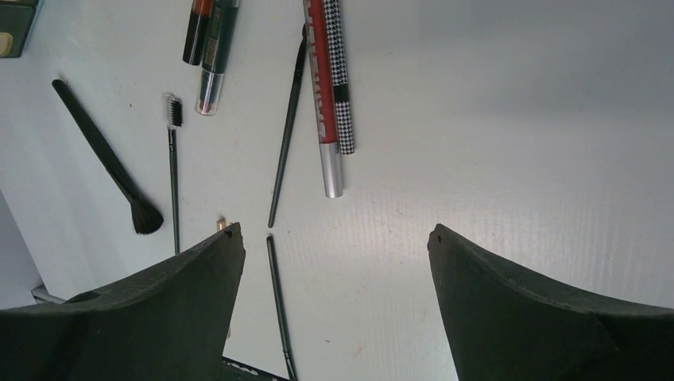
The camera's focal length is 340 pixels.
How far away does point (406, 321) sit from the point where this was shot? 0.27 meters from the camera.
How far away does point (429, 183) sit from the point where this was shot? 0.22 meters from the camera.
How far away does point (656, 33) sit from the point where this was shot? 0.15 meters from the camera.
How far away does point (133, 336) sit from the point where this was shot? 0.07 meters from the camera.
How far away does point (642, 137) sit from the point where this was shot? 0.16 meters from the camera.
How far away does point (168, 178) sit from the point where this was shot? 0.34 meters from the camera.
